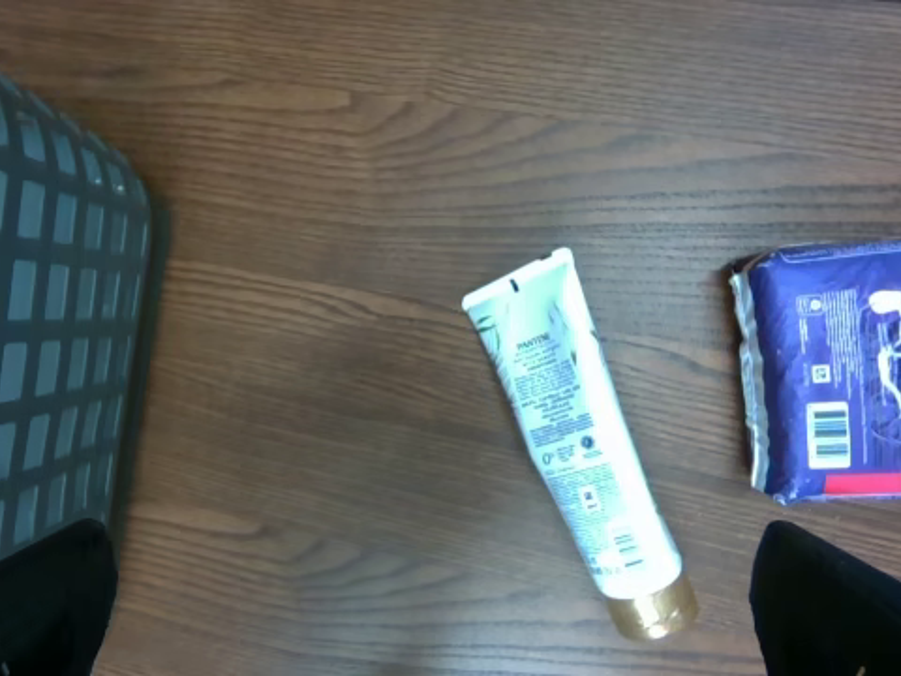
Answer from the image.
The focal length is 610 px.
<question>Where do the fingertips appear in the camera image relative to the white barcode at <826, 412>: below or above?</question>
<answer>Below.</answer>
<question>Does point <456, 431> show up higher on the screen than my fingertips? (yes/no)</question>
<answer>Yes.</answer>
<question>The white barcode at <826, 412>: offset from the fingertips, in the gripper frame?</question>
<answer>199 millimeters right, 91 millimeters down and 182 millimeters forward.</answer>
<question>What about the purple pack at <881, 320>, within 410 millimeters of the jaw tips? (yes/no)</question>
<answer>Yes.</answer>
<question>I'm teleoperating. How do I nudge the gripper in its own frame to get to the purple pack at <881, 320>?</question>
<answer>221 millimeters right, 47 millimeters down and 195 millimeters forward.</answer>
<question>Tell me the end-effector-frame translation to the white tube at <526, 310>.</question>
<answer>59 millimeters right, 66 millimeters down and 250 millimeters forward.</answer>
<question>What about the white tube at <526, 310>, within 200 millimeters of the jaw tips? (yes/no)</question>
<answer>No.</answer>
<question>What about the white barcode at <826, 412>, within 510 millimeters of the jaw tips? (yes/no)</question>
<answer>Yes.</answer>
